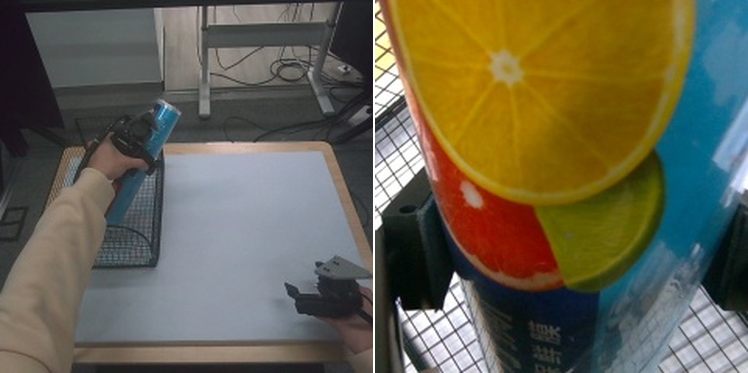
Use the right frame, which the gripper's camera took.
What's the z-distance of the spot at (675, 358) from the camera? 8.6 inches
What's the distance from my viewpoint to the spot at (711, 327)? 8.5 inches
distance camera the spot at (730, 342) 8.5 inches
What is the distance between the camera and the spot at (389, 146)? 9.4 inches
distance the spot at (733, 323) and the spot at (730, 342) 0.5 inches
So how far away from us is the spot at (727, 328) in this picture? 8.5 inches
Estimate depth: the spot at (739, 325). 8.5 inches
